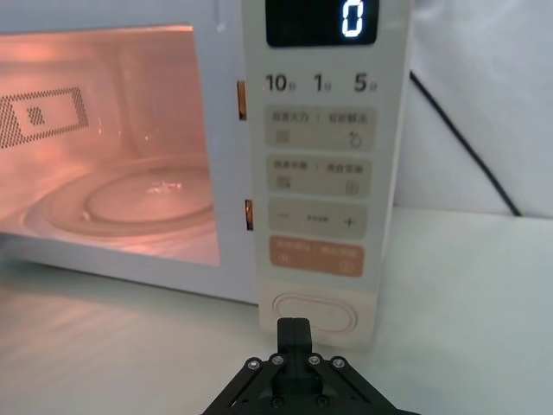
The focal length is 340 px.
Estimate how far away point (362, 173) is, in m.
0.184
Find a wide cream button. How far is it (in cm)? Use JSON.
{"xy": [316, 313], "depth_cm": 23.5}
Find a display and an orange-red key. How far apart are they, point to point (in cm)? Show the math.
Display: at (321, 20), depth ≈ 15.9 cm
Orange-red key: at (316, 256), depth ≈ 21.5 cm
Difference across the image ≈ 11.8 cm
Depth difference = 21.5 - 15.9 = 5.6 cm
Distance = sqrt(difference across the image^2 + depth difference^2) = sqrt(11.8^2 + 5.6^2) = 13.1 cm
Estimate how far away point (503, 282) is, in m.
0.328
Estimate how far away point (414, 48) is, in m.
0.409
